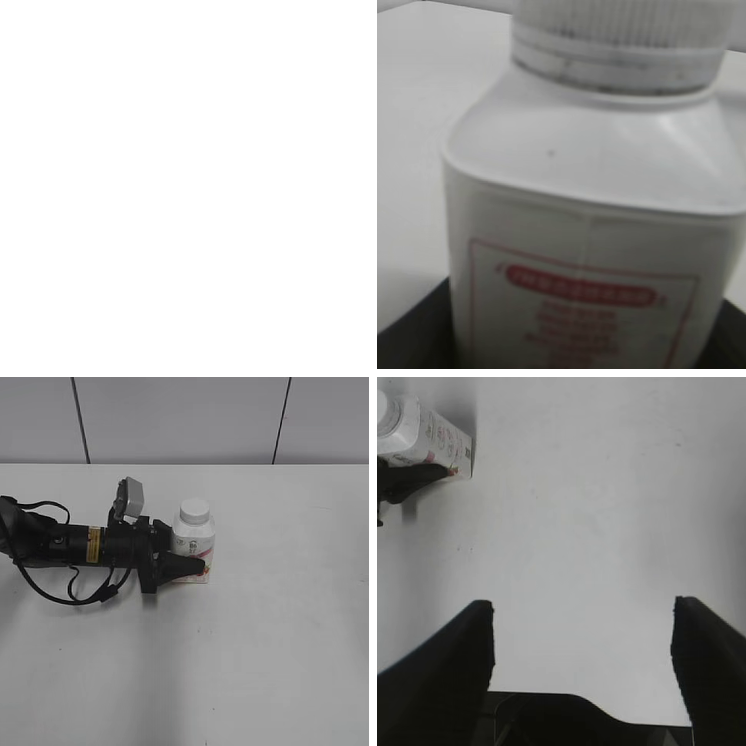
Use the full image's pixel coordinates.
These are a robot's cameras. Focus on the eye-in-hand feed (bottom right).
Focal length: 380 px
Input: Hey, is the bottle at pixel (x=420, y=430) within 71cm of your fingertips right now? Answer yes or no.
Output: Yes
